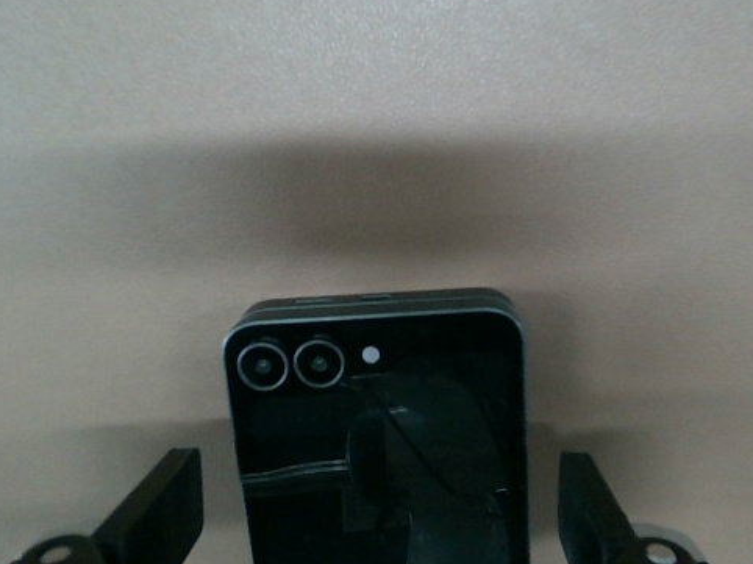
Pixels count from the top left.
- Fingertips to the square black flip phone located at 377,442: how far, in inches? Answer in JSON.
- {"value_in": 1.0}
